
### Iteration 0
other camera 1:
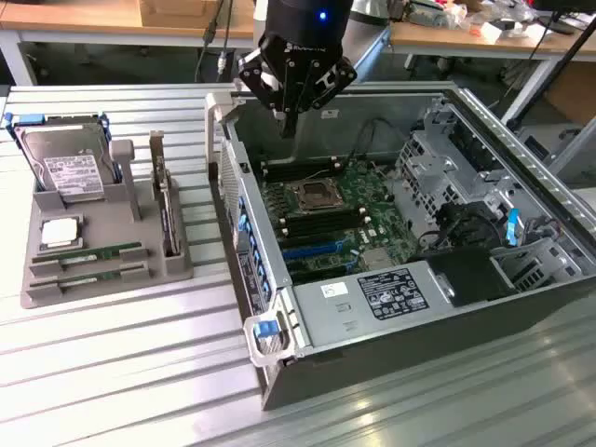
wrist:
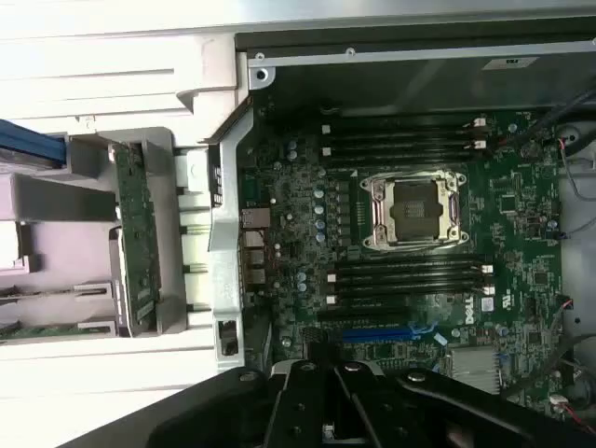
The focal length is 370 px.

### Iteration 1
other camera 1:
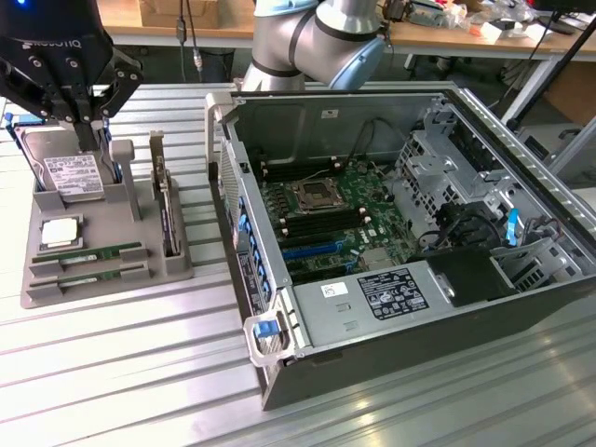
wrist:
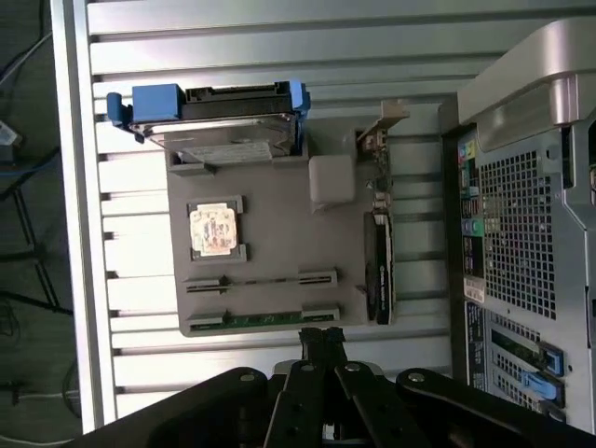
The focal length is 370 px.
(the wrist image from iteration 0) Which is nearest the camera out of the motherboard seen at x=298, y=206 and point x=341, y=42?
Point x=341, y=42 is closer to the camera.
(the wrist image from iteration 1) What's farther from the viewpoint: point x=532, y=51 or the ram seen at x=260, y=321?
It's the ram seen at x=260, y=321.
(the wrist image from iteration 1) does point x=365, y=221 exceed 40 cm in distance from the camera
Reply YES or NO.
NO
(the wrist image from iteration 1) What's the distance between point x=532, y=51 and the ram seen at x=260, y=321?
Around 29.4 cm, point to point.
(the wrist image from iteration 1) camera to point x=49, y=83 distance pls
It's roughly 118.9 cm from the lens.
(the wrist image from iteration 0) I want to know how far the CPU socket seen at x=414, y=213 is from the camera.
That's 35.0 cm.
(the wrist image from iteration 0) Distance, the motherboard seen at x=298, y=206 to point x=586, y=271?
Roughly 30.1 cm in a straight line.
